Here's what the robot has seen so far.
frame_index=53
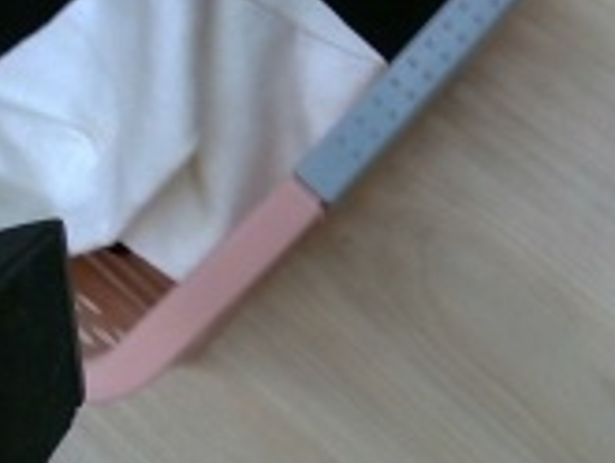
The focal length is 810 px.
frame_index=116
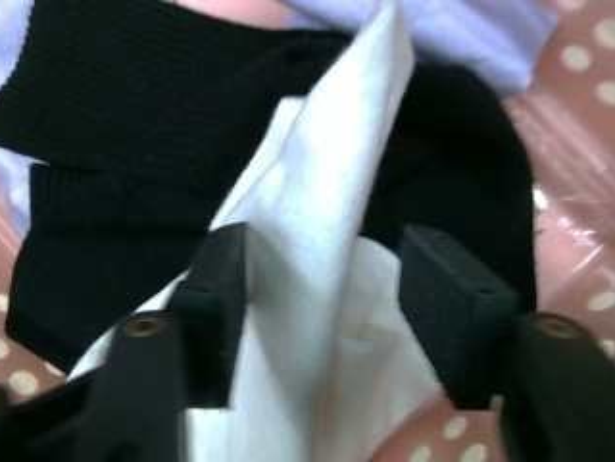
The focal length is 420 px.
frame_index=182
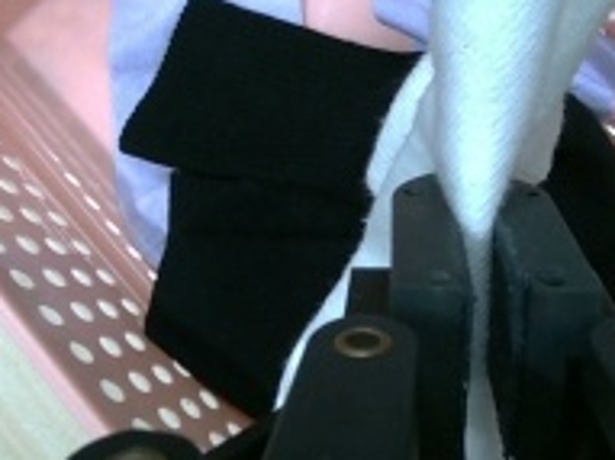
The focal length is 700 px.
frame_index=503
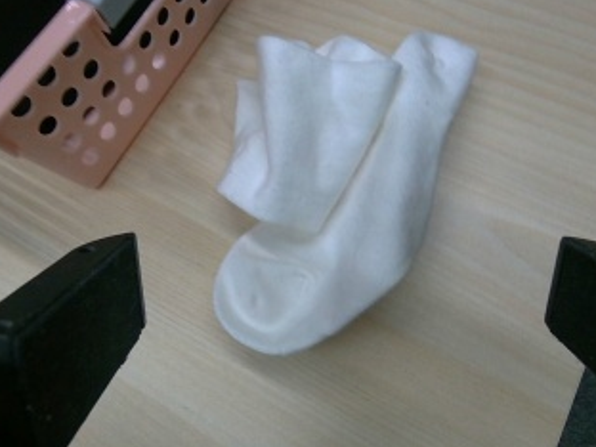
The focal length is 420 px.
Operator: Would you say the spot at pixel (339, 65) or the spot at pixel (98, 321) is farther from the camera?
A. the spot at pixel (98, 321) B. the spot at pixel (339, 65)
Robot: B.
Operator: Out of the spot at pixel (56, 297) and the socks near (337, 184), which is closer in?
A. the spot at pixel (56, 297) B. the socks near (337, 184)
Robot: A.
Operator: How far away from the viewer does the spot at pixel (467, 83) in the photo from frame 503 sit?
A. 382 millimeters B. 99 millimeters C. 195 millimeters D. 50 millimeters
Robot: C.
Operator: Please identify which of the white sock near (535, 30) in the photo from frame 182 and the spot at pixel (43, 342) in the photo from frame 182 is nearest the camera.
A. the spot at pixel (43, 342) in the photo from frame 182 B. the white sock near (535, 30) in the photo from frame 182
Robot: B.
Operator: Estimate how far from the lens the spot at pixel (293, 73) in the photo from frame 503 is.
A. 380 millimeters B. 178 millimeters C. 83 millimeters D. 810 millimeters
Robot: B.
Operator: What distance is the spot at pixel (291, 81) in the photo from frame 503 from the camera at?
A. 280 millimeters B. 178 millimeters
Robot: B.
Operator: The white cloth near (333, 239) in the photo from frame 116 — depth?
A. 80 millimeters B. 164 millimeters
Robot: A.
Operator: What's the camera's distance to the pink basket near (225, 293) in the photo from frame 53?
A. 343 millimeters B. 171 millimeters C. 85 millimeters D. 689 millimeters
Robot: B.
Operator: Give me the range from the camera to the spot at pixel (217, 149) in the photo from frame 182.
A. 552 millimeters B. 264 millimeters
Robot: B.
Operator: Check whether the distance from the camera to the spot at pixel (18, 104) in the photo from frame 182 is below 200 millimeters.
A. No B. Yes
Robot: A.
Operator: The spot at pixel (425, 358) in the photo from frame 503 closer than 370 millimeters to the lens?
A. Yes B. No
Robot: A.
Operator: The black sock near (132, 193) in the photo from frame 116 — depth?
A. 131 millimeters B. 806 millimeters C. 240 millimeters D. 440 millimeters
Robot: A.
